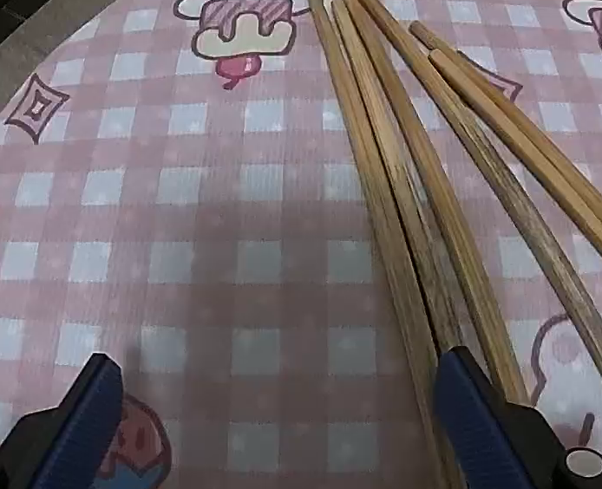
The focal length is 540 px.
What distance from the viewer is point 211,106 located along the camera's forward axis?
0.164m

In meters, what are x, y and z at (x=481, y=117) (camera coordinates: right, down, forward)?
(0.057, -0.039, 0.159)

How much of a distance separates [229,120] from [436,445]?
4.34 inches

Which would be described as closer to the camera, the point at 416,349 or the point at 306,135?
the point at 416,349

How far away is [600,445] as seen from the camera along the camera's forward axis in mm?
118

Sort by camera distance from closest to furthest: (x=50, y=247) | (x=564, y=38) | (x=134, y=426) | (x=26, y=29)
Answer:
1. (x=134, y=426)
2. (x=50, y=247)
3. (x=564, y=38)
4. (x=26, y=29)

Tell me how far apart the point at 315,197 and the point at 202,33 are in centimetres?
7.8

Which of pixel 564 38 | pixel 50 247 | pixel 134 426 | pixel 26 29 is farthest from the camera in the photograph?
pixel 26 29

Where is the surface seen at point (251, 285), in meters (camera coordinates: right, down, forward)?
(-0.013, 0.011, 0.140)

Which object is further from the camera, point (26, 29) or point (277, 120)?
point (26, 29)

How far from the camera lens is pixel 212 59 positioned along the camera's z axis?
0.563 feet

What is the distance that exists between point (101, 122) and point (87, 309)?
0.207 feet

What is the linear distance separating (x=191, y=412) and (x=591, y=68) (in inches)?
6.83

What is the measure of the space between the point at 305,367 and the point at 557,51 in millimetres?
141

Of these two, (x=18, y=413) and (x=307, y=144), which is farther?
(x=307, y=144)

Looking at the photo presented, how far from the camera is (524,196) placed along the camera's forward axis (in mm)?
145

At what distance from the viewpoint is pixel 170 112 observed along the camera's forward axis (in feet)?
0.537

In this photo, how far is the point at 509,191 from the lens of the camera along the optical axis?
0.479 ft

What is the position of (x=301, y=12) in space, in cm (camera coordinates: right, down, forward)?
(0.1, -8.3, 18.0)

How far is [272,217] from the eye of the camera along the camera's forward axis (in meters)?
0.148

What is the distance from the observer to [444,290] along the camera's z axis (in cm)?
13.7

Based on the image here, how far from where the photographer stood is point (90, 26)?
184 millimetres
